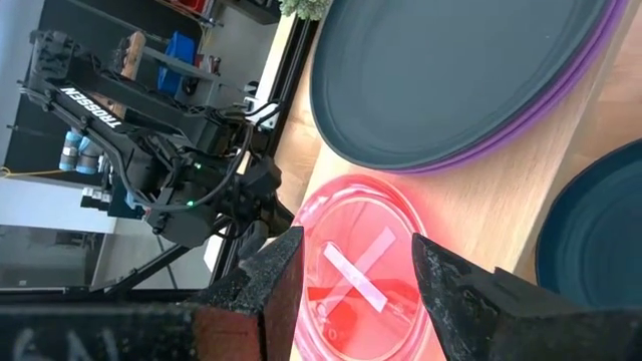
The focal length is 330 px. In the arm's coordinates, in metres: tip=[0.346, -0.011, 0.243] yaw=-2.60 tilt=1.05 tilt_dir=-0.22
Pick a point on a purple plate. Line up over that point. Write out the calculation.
Purple plate: at (552, 98)
Spot straight below the gripper: (498, 252)
Offset right in the image ≈ 0.044 m
Offset up in the image ≈ 0.065 m
Image right, in the arm's axes = (cos(yaw), sin(yaw)) = (cos(-2.60), sin(-2.60)) = (-0.857, -0.516)
Image up, in the arm's axes = (-sin(yaw), cos(yaw)) = (0.516, -0.857)
Move = offset right × image right + offset up × image up = 0.044 × (-0.857, -0.516) + 0.065 × (0.516, -0.857) = (-0.004, -0.078) m
Goal = tip + move = (0.346, -0.011) + (-0.004, -0.078) = (0.342, -0.089) m
Length of the move = √((-0.004)² + (-0.078)²) = 0.078 m
Lined up already (within 0.02 m)? 0.078 ≥ 0.02, so no
